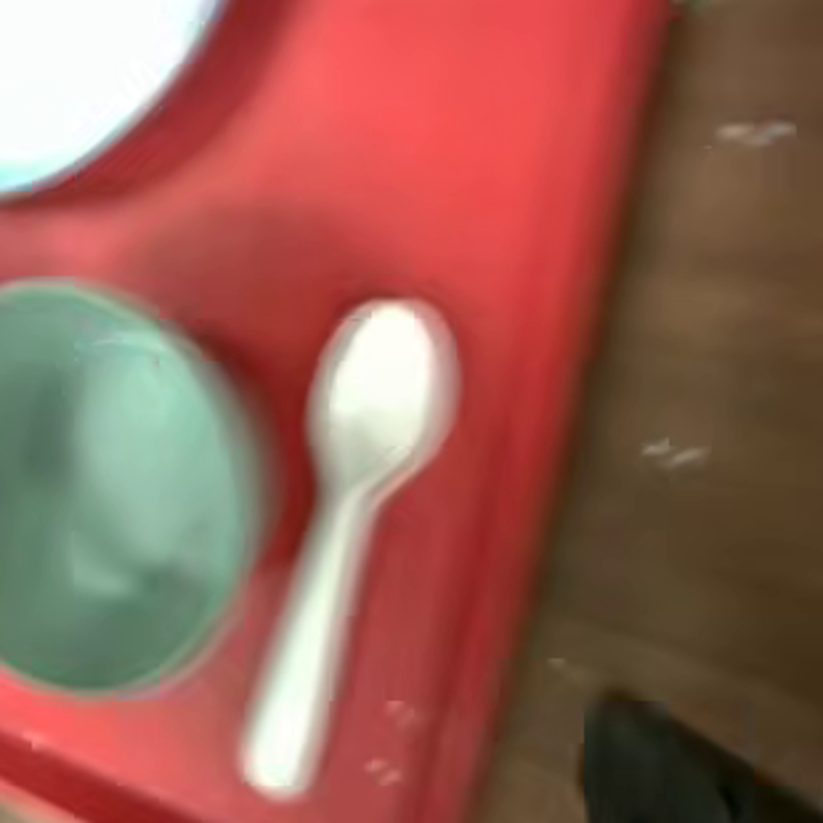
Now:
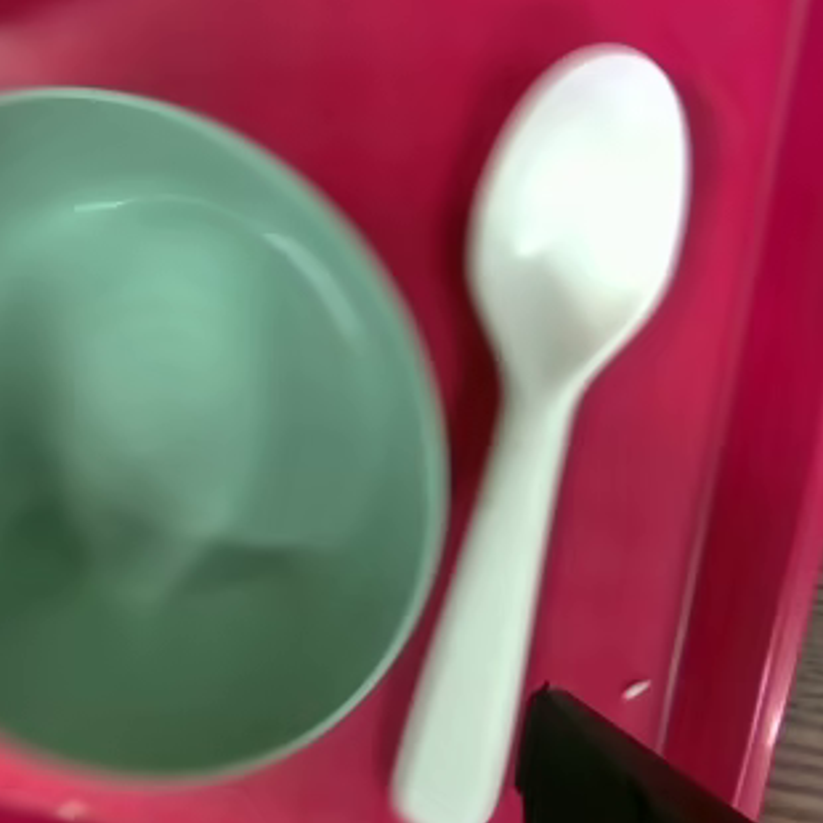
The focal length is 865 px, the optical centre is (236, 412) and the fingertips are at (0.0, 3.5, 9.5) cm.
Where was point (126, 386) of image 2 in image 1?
[100, 452]
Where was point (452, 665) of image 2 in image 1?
[287, 676]
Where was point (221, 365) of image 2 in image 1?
[154, 451]
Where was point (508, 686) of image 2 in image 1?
[314, 692]
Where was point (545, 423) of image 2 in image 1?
[341, 515]
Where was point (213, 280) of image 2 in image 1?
[158, 398]
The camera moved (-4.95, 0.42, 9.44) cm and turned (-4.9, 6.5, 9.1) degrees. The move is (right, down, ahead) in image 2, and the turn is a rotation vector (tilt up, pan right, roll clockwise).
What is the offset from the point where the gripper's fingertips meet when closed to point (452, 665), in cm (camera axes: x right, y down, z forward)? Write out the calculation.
Match in image 1: (287, 676)
Lens distortion: small
Without the rotation = (287, 676) rotated by (4.9, -6.5, -9.1) degrees = (223, 593)
Disparity in x = 223 − 452 = -229 px
Pixels from centre = 223 − 236 = -13 px
Depth = (focal length × move right − pixels from centre × move ahead) / disparity = (865 × (-4.95) − (-13) × 9.44) / (-229) = (-4281.75 − (-122.72)) / (-229) = -4159.03 / (-229) = 18.2 cm
Right of the camera = (x − centre x) × depth / focal length = (452 − 236) × 18.2 / 865 = 4.5 cm
Down from the camera = (y − centre y) × depth / focal length = (665 − 412) × 18.2 / 865 = 5.3 cm
From the fingertips = (right, down, depth) − fingertips = (4.5, 5.3, 18.2) − (0.0, 3.5, 9.5) = (4.5, 1.8, 8.7) cm
Between the fingers? no
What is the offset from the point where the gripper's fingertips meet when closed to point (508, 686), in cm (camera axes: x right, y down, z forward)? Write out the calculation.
Match in image 1: (314, 692)
Lens distortion: small
Without the rotation = (314, 692) rotated by (4.9, -6.5, -9.1) degrees = (252, 603)
Disparity in x = 252 − 508 = -256 px
Pixels from centre = 252 − 236 = 16 px
Depth = (focal length × move right − pixels from centre × move ahead) / disparity = (865 × (-4.95) − 16 × 9.44) / (-256) = (-4281.75 − 151.04) / (-256) = -4432.79 / (-256) = 17.3 cm
Right of the camera = (x − centre x) × depth / focal length = (508 − 236) × 17.3 / 865 = 5.4 cm
Down from the camera = (y − centre y) × depth / focal length = (686 − 412) × 17.3 / 865 = 5.5 cm
From the fingertips = (right, down, depth) − fingertips = (5.4, 5.5, 17.3) − (0.0, 3.5, 9.5) = (5.4, 2.0, 7.8) cm
Between the fingers? no
